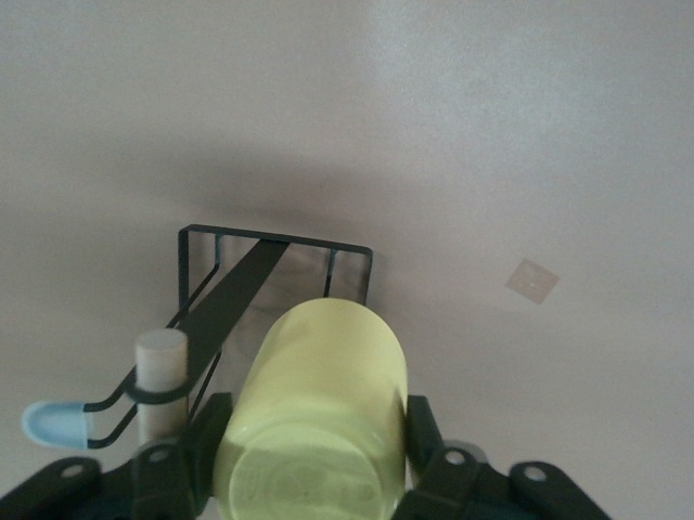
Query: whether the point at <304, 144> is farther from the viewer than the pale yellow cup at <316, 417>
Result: yep
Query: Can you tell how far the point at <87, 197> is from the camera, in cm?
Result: 28.6
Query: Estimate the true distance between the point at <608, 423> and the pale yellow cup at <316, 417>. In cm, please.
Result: 29.8
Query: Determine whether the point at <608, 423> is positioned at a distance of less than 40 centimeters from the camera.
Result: yep
